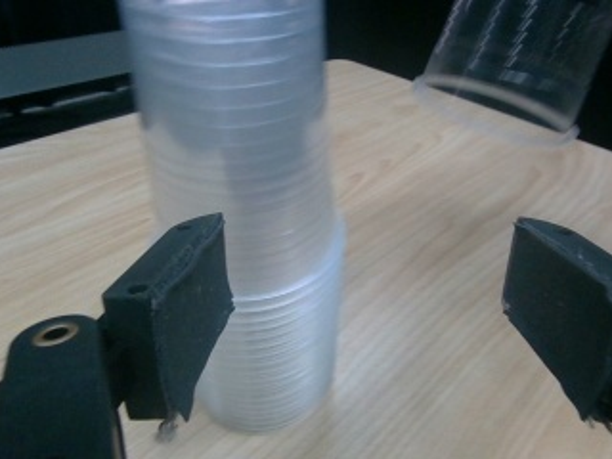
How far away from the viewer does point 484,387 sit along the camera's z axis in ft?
0.668

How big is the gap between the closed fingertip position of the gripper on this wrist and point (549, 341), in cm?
4.8

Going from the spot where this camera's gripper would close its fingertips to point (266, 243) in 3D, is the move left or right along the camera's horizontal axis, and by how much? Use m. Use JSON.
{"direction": "left", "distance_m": 0.029}

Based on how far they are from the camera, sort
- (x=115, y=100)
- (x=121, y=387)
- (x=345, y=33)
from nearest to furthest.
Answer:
(x=121, y=387) → (x=345, y=33) → (x=115, y=100)

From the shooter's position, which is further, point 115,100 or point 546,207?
point 115,100

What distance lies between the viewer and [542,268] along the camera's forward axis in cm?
8.4

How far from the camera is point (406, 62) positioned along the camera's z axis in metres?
1.273

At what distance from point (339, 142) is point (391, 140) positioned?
5.3 cm

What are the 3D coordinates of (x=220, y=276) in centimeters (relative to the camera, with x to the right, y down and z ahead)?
(-2.0, 1.1, 9.8)

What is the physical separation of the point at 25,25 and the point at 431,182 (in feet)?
5.555

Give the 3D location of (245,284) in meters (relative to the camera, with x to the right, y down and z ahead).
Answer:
(-0.020, 0.018, 0.141)

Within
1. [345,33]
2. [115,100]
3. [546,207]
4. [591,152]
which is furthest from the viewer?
[115,100]

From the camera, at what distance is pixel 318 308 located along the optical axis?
0.154 metres

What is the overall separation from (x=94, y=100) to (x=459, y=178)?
6.782 feet

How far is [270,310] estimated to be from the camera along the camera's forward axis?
144 millimetres

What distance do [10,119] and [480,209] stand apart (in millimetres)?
2101

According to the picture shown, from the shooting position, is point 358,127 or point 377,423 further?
point 358,127

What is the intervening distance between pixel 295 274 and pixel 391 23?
1.324 m

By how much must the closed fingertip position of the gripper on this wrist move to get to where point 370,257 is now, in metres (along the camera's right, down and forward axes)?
(0.028, 0.011, 0.167)

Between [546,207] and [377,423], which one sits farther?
[546,207]

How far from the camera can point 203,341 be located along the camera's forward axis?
8.8cm

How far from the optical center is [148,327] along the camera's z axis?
0.224 feet

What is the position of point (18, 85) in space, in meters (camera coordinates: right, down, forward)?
(-0.955, -0.481, 1.427)

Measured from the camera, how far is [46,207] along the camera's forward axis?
12.87 inches

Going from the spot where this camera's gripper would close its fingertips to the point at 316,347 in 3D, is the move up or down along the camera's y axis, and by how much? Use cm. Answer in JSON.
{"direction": "down", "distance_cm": 4.0}

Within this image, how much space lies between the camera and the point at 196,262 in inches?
3.29

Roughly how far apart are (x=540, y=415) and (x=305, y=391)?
0.115m
